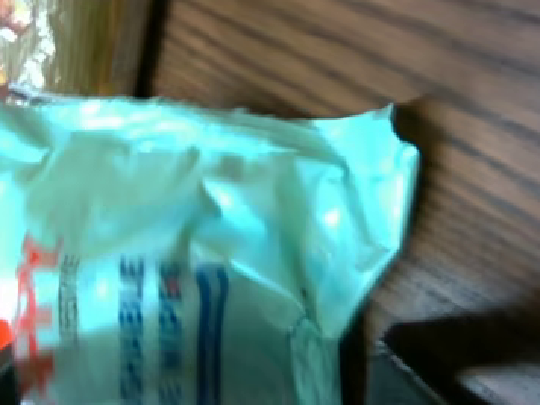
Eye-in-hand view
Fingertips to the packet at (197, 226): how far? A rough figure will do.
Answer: 0.03 metres
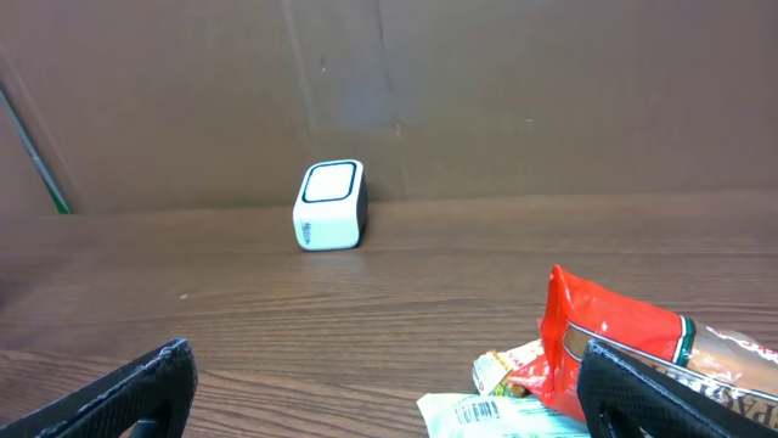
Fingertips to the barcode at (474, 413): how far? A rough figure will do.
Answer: 0.15 metres
